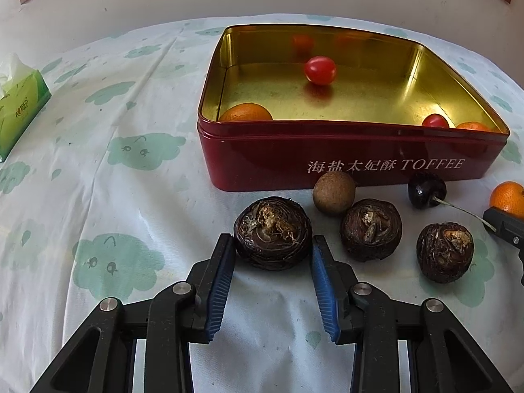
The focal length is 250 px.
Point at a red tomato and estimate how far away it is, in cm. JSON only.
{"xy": [320, 69], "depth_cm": 21.9}
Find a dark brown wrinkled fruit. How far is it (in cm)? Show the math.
Location: (273, 232)
Opposite edges: (236, 241), (311, 226)
Size in pixels = √((311 − 236)² + (241 − 226)²) = 76 px
Real size ≈ 3.6 cm
Depth = focal length × real size ÷ size in pixels = 250 × 3.6 ÷ 76 = 11.8 cm
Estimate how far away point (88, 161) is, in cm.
16.6
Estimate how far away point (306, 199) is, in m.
0.151
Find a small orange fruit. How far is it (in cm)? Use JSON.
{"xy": [243, 111], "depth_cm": 15.1}
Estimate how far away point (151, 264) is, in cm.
11.9
